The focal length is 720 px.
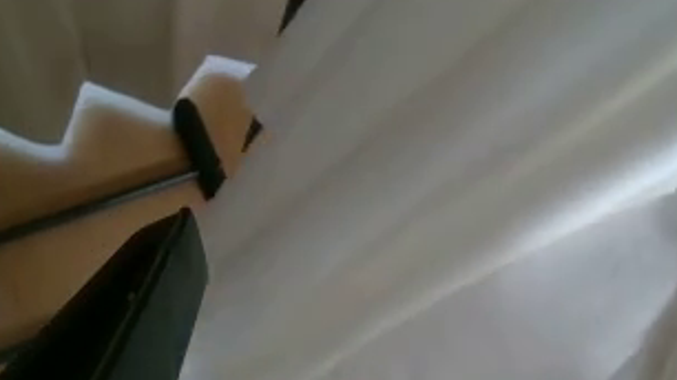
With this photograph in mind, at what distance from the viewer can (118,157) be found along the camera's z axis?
1.223 meters

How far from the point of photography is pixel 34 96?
1013mm

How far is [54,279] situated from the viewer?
3.717 ft

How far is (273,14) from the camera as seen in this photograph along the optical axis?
3.597ft

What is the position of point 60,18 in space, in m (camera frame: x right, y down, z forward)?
(-0.348, -0.214, 0.983)

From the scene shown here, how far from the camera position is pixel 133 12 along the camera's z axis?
97.1 cm

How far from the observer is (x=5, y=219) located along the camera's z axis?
1147 mm

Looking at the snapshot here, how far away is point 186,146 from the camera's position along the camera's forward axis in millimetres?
1252

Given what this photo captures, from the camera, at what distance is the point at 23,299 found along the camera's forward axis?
1.112 meters

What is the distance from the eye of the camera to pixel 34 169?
1185mm
